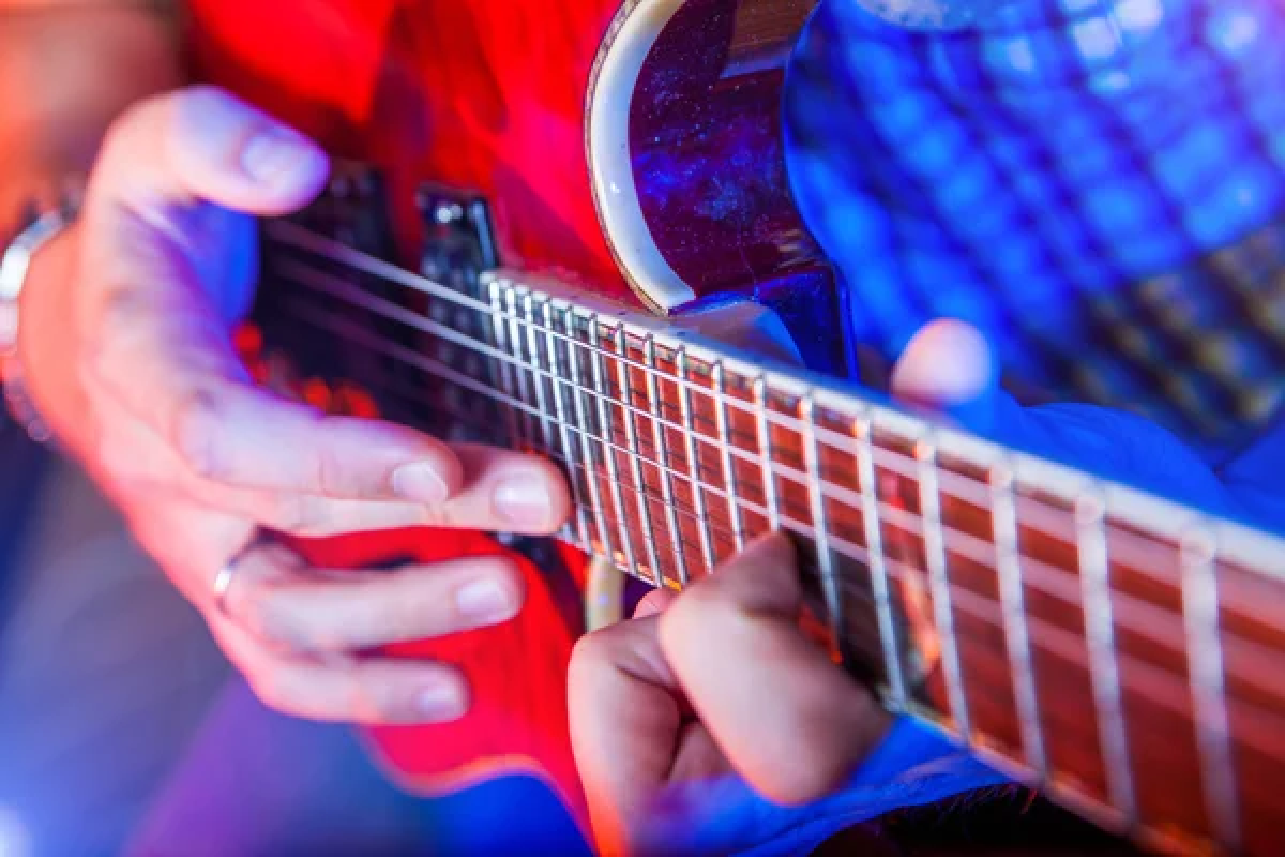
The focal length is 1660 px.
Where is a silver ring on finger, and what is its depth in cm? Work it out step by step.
Location: (234, 568)
Edge pixels: (215, 607), (258, 530)
Apparent size = sqrt((258 - 215)^2 + (607 - 530)^2) = 88 px
Real size ≈ 1.9 cm
Distance = focal length * real size / apparent size = 1660 * 1.9 / 88 = 35.8 cm
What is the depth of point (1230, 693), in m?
0.215
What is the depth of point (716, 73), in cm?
28.7
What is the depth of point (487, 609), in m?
0.324
